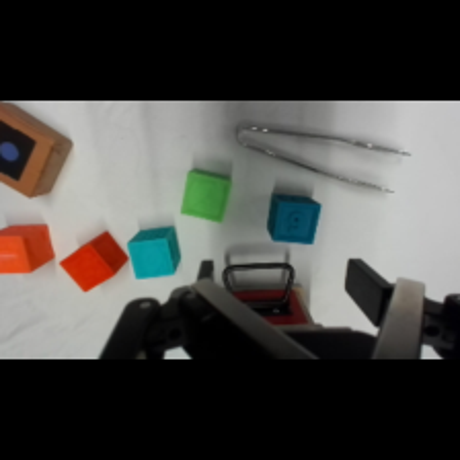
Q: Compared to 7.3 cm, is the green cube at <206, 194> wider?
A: Nope.
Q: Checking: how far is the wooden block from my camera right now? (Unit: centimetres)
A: ~31.0 cm.
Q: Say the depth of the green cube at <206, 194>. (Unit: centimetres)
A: ~31.7 cm.
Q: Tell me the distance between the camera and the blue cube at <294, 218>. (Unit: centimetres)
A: ~32.6 cm.
